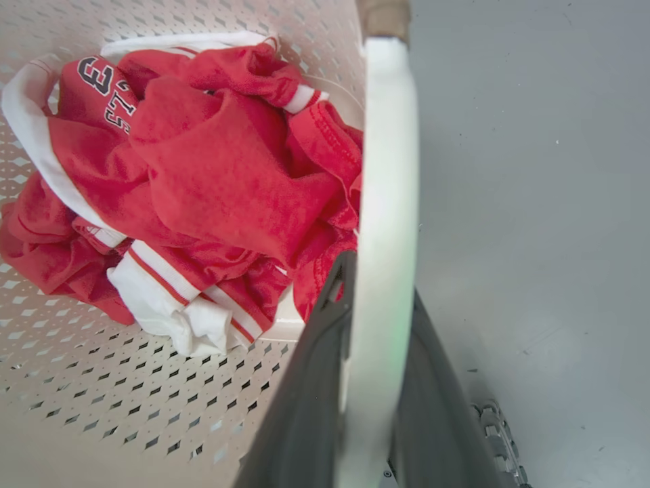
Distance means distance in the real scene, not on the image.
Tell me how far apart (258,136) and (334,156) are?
0.039m

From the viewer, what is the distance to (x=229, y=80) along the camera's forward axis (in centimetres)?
17.0

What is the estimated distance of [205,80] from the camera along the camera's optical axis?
0.174 m

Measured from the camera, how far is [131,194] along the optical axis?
18.6 cm

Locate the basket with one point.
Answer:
(32, 352)

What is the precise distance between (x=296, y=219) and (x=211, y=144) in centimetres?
5.1

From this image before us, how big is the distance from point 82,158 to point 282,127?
0.337 feet

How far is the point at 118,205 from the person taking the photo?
186 mm

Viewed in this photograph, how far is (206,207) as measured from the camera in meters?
0.164

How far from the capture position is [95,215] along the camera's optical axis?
0.185m

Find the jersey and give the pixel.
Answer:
(201, 169)

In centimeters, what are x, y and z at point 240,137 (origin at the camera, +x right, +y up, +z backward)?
(-3.9, 4.9, -15.9)

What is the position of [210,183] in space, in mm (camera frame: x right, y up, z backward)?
(-53, 28, -161)

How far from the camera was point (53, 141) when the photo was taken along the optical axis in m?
0.180

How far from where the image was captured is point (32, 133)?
0.181 meters
